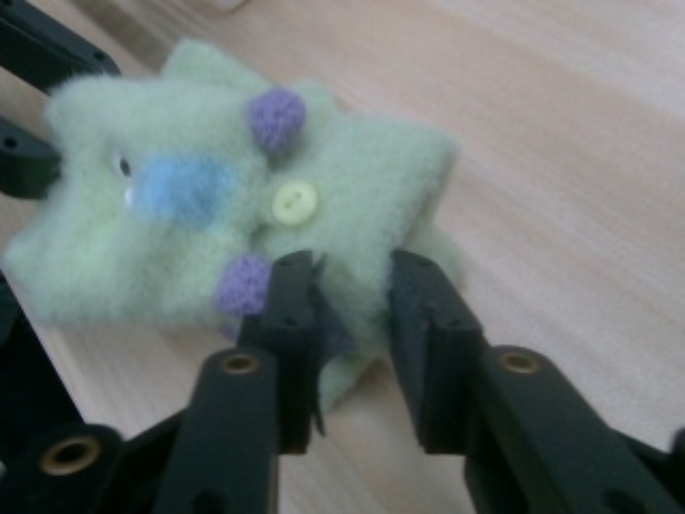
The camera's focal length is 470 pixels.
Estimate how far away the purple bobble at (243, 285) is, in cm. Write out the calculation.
Physical size ≈ 1.3 cm
Endpoints: (234, 315), (253, 256)
Size in pixels = √((253 - 234)² + (315 - 256)²) = 62 px
Depth = focal length × physical size / size in pixels = 470 × 1.3 / 62 = 9.9 cm
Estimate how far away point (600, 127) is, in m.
0.144
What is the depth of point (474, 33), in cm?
17.1
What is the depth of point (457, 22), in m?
0.175
